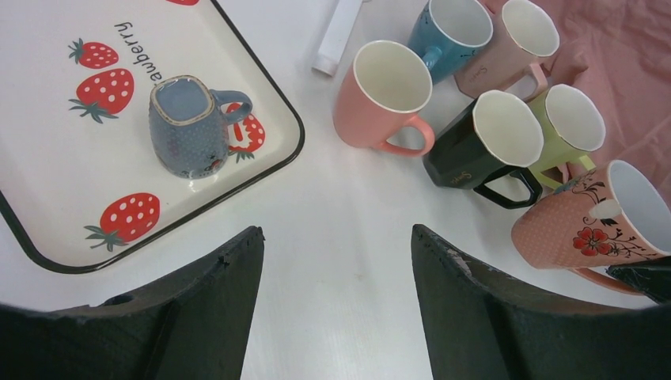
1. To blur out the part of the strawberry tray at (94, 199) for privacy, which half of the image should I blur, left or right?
left
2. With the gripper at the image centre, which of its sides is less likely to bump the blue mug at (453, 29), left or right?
left
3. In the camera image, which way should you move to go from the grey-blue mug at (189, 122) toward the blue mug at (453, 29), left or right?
right
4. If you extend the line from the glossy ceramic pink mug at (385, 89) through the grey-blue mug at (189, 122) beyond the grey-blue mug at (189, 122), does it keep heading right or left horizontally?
left
